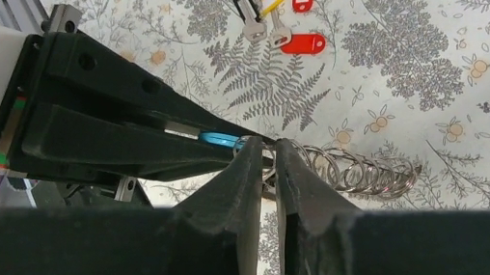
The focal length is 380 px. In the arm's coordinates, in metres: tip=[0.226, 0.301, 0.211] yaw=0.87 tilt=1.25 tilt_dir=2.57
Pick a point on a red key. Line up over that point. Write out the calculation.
Red key: at (304, 43)
Going straight down, the gripper lands at: (357, 195)
Error right in the picture ≈ -0.041 m
Error up in the picture ≈ 0.153 m
Picture right, in the arm's axes = (cos(yaw), sin(yaw)) = (cos(0.87), sin(0.87)) = (0.645, 0.764)
Picture up, in the arm's axes = (-sin(yaw), cos(yaw)) = (-0.764, 0.645)
Move = error right * picture right + error up * picture up = -0.041 * (0.645, 0.764) + 0.153 * (-0.764, 0.645) = (-0.143, 0.067) m
New position = tip + move = (0.226, 0.301) + (-0.143, 0.067) = (0.083, 0.368) m
Length of the move = sqrt((-0.143)^2 + 0.067^2) = 0.158 m
Lined up to begin with (within 0.02 m)? 0.158 >= 0.02, so no
